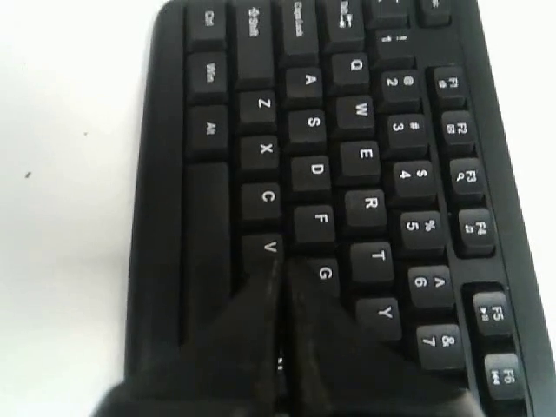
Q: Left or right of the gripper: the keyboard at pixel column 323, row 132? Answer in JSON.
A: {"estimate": "right"}
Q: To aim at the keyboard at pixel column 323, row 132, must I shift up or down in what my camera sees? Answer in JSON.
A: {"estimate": "up"}
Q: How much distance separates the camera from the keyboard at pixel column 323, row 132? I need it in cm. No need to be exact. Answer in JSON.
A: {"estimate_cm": 16}
